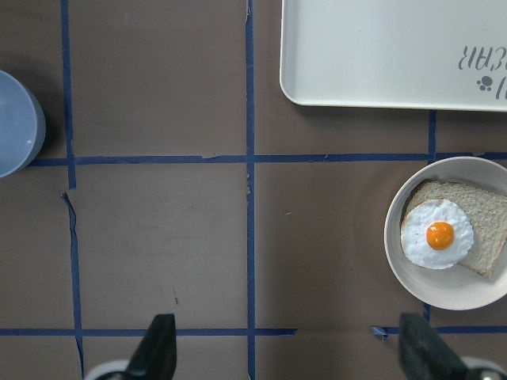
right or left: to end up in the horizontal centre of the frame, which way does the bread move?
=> left
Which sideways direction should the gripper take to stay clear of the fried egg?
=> left
